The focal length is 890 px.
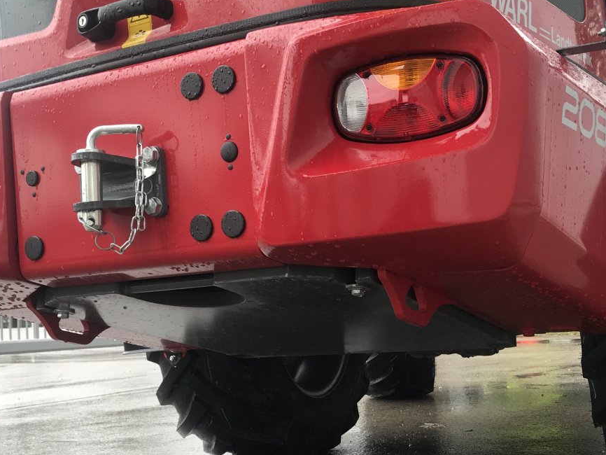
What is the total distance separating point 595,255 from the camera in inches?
87.7

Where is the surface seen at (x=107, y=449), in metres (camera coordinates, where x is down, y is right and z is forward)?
(1.14, -1.01, 4.55)

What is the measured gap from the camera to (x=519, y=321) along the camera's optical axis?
8.21ft

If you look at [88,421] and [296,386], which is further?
[88,421]

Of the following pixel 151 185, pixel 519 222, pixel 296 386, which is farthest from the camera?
pixel 296 386

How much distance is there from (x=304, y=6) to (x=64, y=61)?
812mm

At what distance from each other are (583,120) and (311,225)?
718 mm

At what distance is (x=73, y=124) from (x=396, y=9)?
3.16 ft

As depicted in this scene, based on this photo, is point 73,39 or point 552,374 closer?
point 73,39

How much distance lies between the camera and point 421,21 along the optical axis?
1956 mm

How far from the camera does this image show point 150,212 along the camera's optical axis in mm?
2309

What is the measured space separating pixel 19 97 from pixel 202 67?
0.66 meters

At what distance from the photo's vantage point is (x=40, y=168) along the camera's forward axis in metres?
2.57

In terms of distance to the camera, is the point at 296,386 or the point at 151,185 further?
the point at 296,386

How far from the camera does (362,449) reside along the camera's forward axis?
4250 millimetres

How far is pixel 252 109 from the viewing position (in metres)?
2.19

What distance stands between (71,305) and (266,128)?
103 cm

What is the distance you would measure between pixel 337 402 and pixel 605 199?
1.99 metres

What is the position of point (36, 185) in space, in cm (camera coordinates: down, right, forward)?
(-12, -76, 257)

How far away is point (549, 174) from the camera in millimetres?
1982

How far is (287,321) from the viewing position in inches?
104

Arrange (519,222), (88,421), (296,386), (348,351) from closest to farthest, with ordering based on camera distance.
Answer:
(519,222)
(348,351)
(296,386)
(88,421)

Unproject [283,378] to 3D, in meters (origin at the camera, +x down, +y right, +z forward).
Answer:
(0.63, -0.08, 3.70)
